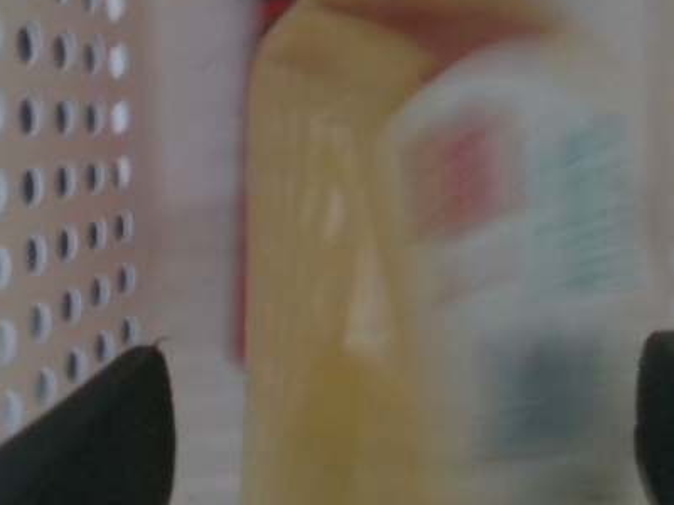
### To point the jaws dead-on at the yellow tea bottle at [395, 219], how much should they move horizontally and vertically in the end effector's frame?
Left 0.1 centimetres, up 1.9 centimetres

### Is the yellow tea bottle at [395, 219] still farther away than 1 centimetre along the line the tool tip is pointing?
Yes

